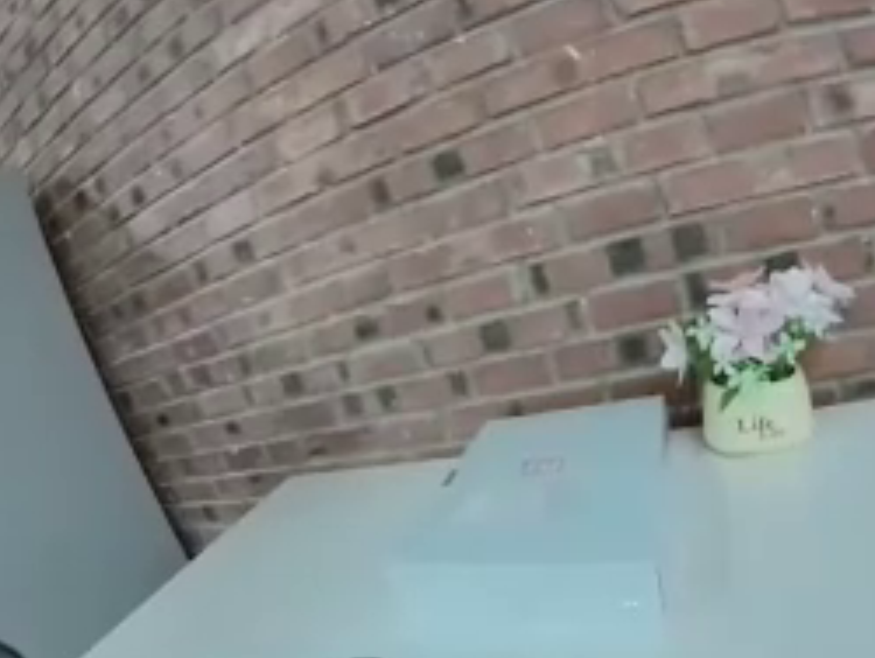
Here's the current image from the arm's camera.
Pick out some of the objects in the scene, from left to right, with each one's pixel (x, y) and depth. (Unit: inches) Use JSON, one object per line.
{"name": "white box", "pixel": [544, 519], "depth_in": 17.9}
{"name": "flower pot", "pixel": [761, 418], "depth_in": 19.2}

